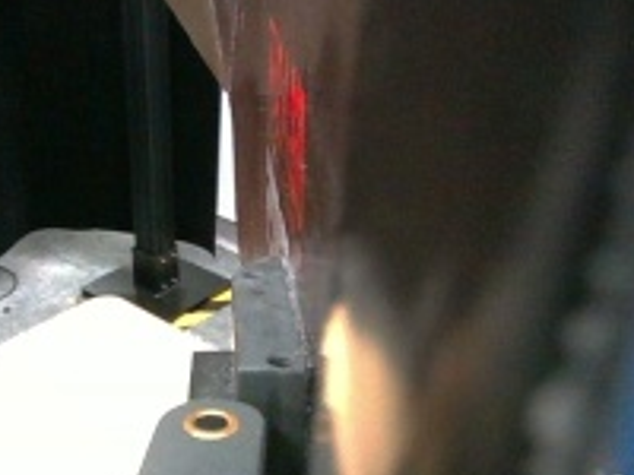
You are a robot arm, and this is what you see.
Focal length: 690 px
Prompt: Camera distance of the spot at (74, 419) in metres? Answer in JSON.
Response: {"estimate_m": 0.56}

Prompt: the spot at (147, 432) vs the spot at (106, 289), which is further away
Answer in JSON.
Response: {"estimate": "spot at (106, 289)"}

Prompt: The spot at (71, 232) is how far from the camera in metres? Answer in JSON.
Response: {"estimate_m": 1.93}

Prompt: camera to the spot at (160, 296) distance pls
Report lengths in metres. Answer in JSON.
Response: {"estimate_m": 1.83}

Prompt: Estimate how far from the lens the spot at (26, 128) is. Report lengths in metres. Answer in JSON.
Response: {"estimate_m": 1.61}

Prompt: Using depth, how far is the spot at (191, 220) from the spot at (106, 289) in metres? Answer in JSON.
Response: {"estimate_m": 0.31}

